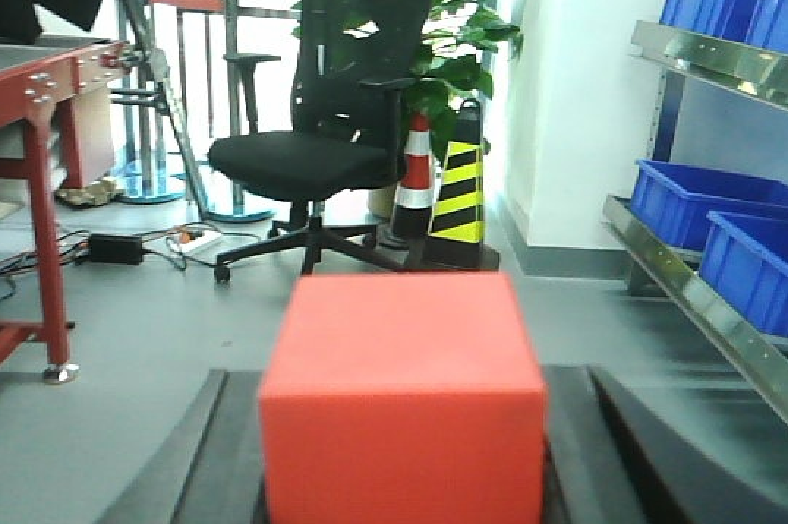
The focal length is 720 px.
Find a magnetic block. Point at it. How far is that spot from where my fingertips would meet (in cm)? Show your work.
Where the fingertips would meet: pixel (397, 397), depth: about 12.0 cm
Magnetic block: pixel (404, 390), depth: about 7.7 cm
Forward = object depth - fingertip depth = 7.7 - 12.0 = -4.3 cm
Right of the fingertips: about 0.1 cm
Down from the fingertips: about -1.1 cm
Total distance = sqrt(forward^2 + right^2 + down^2) = sqrt((-4.3)^2 + 0.1^2 + (-1.1)^2) = 4.4 cm
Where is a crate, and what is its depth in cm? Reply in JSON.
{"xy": [708, 2], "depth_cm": 175.8}
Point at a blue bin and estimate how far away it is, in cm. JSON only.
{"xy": [772, 268], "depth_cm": 144.4}
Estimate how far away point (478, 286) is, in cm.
10.2
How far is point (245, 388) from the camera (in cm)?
9.9
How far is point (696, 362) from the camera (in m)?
2.031
